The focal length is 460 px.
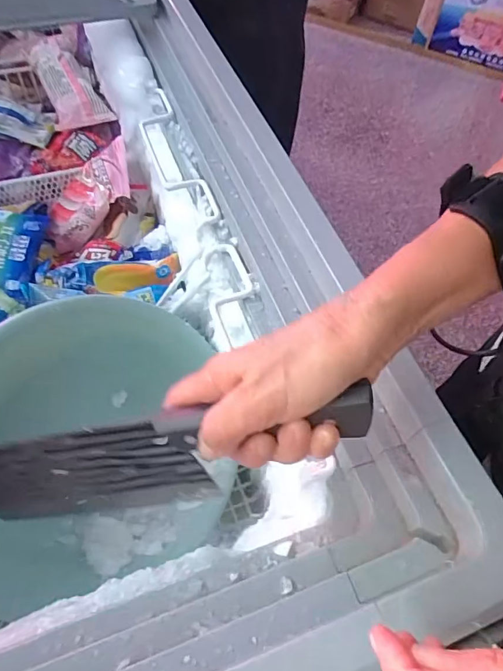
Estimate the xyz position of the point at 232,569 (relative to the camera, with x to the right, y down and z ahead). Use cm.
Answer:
(-1.2, 15.2, 29.7)

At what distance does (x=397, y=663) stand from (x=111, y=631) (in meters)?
0.18

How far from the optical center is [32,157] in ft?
2.27

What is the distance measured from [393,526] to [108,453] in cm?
19.3

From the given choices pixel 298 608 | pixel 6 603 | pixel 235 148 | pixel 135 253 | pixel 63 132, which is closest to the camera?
pixel 298 608

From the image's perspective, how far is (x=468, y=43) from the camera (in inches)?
74.70

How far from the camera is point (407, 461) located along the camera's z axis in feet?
1.02

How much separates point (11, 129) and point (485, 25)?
1898 mm

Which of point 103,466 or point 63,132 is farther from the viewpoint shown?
point 63,132

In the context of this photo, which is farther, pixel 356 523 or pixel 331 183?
pixel 331 183

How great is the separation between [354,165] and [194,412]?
1.67m

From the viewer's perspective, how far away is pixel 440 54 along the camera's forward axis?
6.573 feet

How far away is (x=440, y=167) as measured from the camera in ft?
5.95

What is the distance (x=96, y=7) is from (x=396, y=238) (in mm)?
1225

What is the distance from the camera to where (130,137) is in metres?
0.61

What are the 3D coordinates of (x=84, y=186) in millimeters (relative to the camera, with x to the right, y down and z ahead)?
(-220, -196, 615)

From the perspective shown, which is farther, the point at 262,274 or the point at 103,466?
the point at 262,274

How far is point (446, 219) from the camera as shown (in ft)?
0.88

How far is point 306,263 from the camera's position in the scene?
397 mm

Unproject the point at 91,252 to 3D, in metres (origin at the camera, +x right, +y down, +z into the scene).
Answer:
(-0.205, -0.106, 0.594)

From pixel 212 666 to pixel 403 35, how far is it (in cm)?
247.8

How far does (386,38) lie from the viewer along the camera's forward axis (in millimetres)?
2085

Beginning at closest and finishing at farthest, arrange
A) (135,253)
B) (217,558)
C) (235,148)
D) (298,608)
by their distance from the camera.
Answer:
(298,608), (217,558), (235,148), (135,253)
